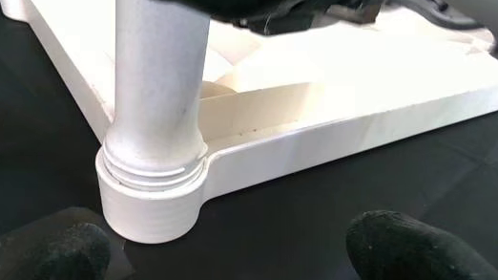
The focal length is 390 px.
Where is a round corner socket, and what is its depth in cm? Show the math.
Pixel: (148, 217)
Edges: (100, 193), (200, 208)
Size in pixels = sqrt((200 - 100)^2 + (208 - 193)^2) = 101 px
Physical size ≈ 5.1 cm
Distance from the camera = focal length * physical size / size in pixels = 390 * 5.1 / 101 = 19.7 cm
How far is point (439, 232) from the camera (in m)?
0.077
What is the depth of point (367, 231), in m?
0.093
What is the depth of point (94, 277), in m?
0.088
